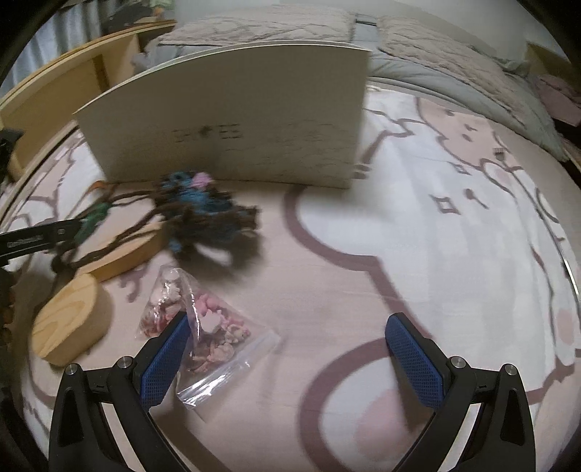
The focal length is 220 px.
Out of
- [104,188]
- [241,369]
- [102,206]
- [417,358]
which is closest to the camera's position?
[417,358]

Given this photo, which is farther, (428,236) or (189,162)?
(189,162)

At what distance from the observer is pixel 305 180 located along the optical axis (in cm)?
17.8

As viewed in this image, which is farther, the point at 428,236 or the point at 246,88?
the point at 428,236

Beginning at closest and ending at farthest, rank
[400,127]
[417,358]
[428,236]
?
[417,358], [428,236], [400,127]

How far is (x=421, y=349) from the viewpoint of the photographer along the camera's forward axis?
0.073 metres

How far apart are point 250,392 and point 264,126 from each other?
0.540 ft

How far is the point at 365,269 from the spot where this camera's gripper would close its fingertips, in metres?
0.050

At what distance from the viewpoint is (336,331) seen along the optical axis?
0.356 feet

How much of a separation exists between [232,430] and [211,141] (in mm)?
192

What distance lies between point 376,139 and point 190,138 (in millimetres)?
201

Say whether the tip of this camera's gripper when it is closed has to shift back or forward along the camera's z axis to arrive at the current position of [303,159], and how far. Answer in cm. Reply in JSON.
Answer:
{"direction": "forward", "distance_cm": 3.2}

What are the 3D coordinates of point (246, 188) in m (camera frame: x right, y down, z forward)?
(-0.037, -0.050, 0.177)

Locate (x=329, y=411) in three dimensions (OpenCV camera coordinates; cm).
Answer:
(1.7, 7.6, 8.4)

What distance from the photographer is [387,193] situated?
172mm

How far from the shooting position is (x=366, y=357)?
0.326 ft

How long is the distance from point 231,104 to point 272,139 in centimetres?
4.1

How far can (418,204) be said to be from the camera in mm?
164

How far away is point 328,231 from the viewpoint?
148 mm

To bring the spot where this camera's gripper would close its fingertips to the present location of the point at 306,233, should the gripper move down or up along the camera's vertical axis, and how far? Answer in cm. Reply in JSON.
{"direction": "up", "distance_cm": 4.7}

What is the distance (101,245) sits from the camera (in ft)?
0.411

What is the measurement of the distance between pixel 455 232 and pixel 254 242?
6.17 inches

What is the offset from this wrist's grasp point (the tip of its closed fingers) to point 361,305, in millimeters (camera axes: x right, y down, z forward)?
(37, -6, -13)

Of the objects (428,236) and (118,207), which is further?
(118,207)

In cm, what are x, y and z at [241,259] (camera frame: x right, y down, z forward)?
(-3.1, 0.6, 13.4)

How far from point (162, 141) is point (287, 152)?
0.113 m

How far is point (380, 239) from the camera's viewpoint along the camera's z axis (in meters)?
0.143
